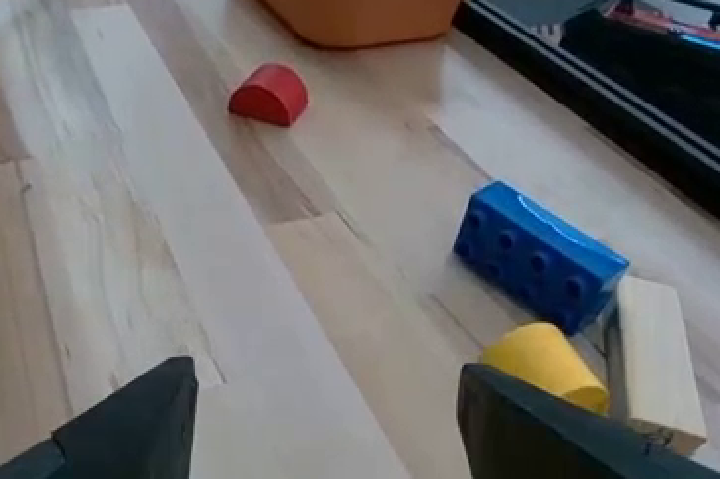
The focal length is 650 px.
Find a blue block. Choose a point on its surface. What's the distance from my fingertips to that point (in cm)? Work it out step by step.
Where the fingertips would meet: at (334, 388), depth: about 10.9 cm
Blue block: at (523, 247), depth: about 25.8 cm
Forward = object depth - fingertip depth = 25.8 - 10.9 = 14.9 cm
Right of the fingertips: about 9.1 cm
Down from the fingertips: about -3.1 cm
Distance = sqrt(forward^2 + right^2 + down^2) = sqrt(14.9^2 + 9.1^2 + (-3.1)^2) = 17.7 cm
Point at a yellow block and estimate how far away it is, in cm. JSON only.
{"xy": [531, 353], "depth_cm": 22.5}
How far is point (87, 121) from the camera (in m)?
0.349
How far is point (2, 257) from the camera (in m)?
0.268
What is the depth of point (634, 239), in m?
0.307
